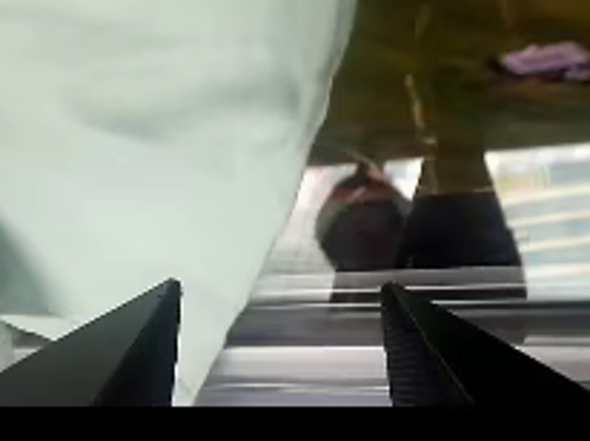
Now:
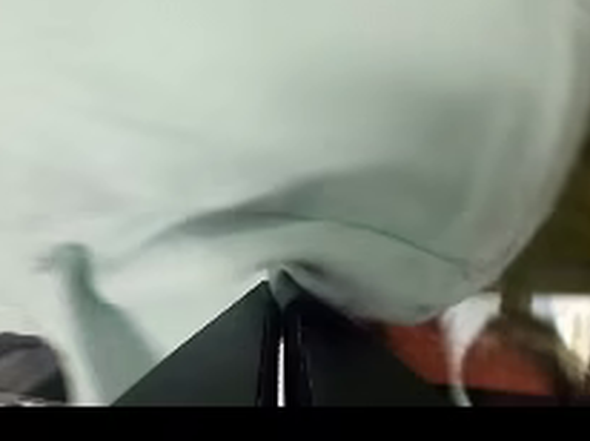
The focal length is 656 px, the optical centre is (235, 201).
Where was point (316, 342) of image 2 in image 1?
on the gripper
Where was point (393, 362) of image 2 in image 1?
on the gripper
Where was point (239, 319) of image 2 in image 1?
on the gripper
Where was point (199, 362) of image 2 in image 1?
on the gripper
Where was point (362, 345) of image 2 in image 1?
on the gripper
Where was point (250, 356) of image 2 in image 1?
on the gripper
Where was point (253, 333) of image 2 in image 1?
on the gripper
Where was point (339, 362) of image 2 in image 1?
on the gripper
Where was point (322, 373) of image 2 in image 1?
on the gripper
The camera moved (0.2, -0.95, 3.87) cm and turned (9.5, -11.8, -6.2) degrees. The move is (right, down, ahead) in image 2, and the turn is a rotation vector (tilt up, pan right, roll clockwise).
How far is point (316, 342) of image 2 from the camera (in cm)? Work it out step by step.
Same point in image 1: it moves with the camera, so can't triangulate
Depth by eye ≈ 13.0 cm
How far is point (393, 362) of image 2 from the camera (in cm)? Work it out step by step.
Same point in image 1: it moves with the camera, so can't triangulate
Depth by eye ≈ 11.9 cm
